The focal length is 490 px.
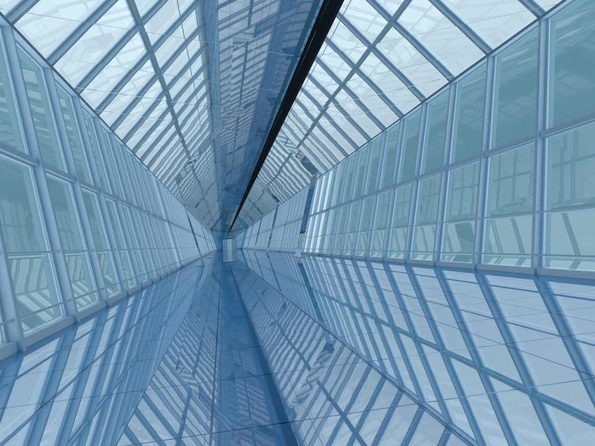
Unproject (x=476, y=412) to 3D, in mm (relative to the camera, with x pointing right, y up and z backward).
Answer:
(822, -827, -2639)

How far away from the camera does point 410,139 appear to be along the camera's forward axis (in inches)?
1393

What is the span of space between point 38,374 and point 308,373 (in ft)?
7.17

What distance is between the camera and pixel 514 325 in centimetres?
455

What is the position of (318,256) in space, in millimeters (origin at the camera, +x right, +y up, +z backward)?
(1000, -1464, -24765)

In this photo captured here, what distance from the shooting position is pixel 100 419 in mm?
3069

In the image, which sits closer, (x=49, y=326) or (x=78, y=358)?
(x=78, y=358)

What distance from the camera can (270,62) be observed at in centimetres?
783

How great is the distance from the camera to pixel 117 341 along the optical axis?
559cm

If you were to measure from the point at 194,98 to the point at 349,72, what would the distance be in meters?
3.58

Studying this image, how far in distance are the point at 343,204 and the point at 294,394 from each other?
20486 millimetres

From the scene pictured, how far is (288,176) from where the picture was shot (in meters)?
25.6

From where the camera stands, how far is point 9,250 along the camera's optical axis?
25085mm

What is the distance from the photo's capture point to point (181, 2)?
597 cm

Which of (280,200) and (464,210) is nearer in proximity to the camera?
(464,210)

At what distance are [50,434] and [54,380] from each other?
50.7 inches

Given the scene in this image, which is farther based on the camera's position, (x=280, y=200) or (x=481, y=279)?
(x=280, y=200)

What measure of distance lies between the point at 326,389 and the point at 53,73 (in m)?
9.13

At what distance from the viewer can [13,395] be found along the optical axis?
3759 millimetres

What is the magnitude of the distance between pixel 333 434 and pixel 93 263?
25.8 feet

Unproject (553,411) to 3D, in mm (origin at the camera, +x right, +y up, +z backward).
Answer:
(1147, -799, -2571)

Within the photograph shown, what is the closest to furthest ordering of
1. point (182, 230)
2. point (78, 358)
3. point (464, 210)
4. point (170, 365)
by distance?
1. point (170, 365)
2. point (78, 358)
3. point (182, 230)
4. point (464, 210)

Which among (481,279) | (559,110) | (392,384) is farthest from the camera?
(559,110)
